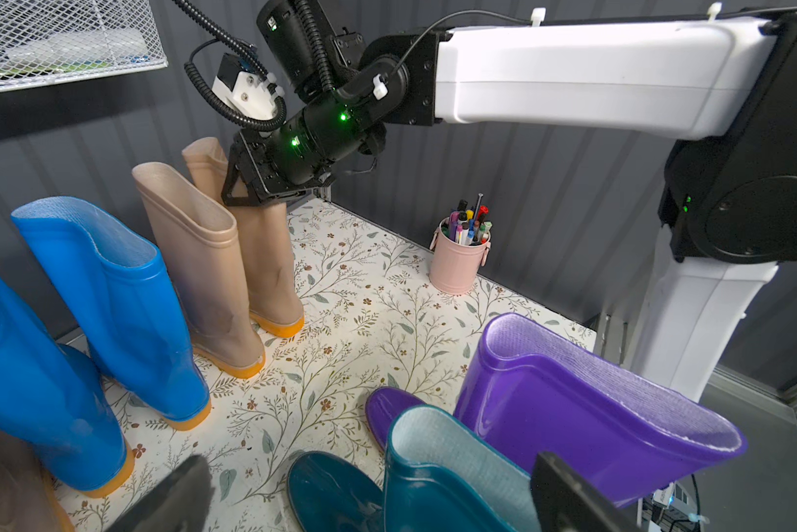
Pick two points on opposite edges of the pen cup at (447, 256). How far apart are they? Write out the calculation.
Real size ≈ 10.0 cm
Opposite edges: (430, 247), (477, 272)
Apparent size = √((477 − 430)² + (272 − 247)²) = 53 px
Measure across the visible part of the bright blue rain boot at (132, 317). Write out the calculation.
Real size ≈ 28.9 cm
Opposite edges: (63, 196), (195, 425)
Apparent size = √((195 − 63)² + (425 − 196)²) = 264 px
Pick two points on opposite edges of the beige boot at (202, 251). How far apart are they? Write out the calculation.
Real size ≈ 28.4 cm
Opposite edges: (174, 168), (246, 377)
Apparent size = √((246 − 174)² + (377 − 168)²) = 221 px
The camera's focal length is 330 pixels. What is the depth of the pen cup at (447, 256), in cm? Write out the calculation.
Depth = focal length × real size / apparent size = 330 × 10.0 / 53 = 62.3 cm
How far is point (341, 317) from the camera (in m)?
0.60
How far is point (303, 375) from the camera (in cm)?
51.6
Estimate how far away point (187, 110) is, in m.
0.57
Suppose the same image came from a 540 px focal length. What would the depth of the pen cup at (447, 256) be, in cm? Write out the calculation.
Depth = focal length × real size / apparent size = 540 × 10.0 / 53 = 101.9 cm
